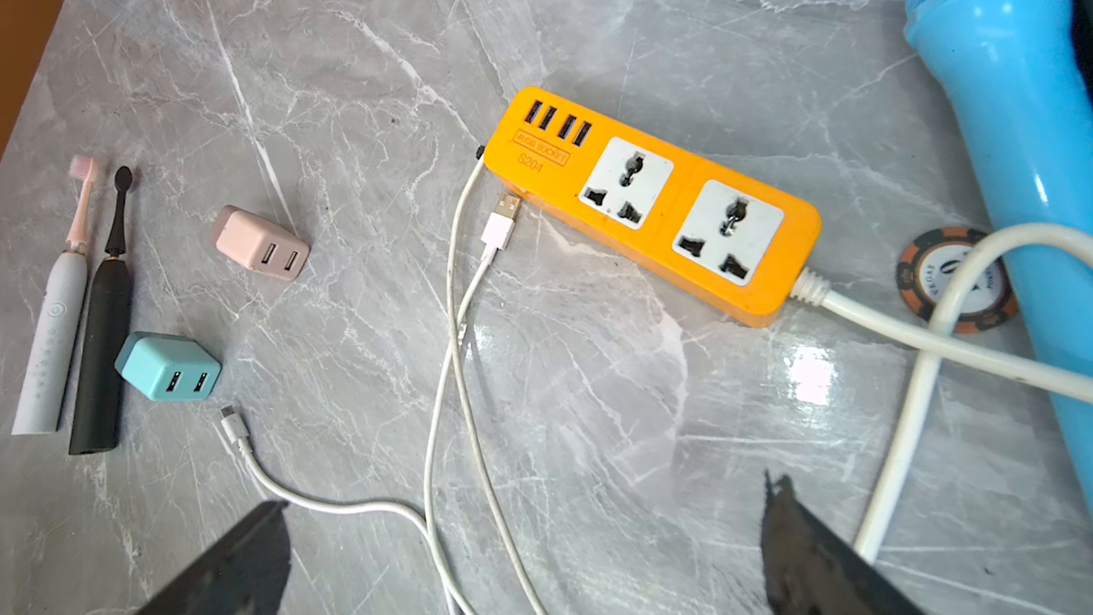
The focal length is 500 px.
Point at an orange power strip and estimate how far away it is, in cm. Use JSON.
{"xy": [717, 231], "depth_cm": 21.1}
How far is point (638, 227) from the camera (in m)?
0.224
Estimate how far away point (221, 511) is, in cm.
31.0
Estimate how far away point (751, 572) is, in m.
0.201
